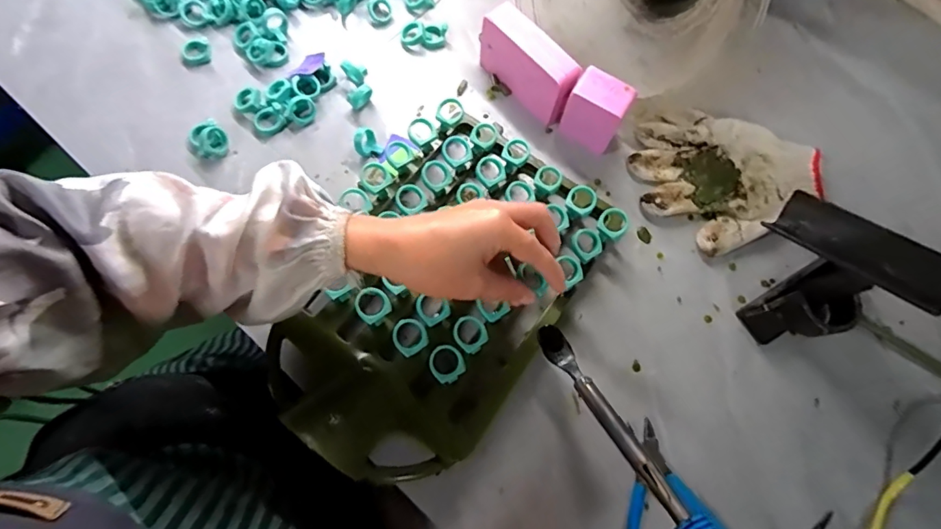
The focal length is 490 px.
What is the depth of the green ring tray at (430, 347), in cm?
42.7
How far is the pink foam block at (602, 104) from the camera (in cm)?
48.0
